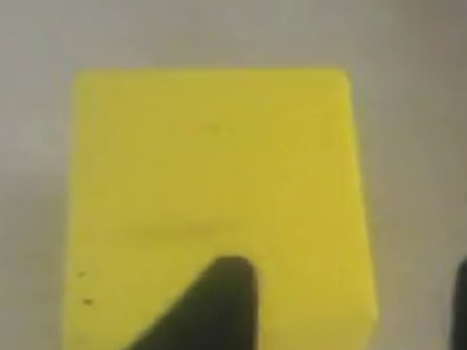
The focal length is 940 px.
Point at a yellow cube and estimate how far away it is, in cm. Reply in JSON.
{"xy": [196, 162], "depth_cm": 20.3}
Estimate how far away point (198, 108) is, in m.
0.210
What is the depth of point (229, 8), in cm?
30.1
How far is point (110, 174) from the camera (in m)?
0.198
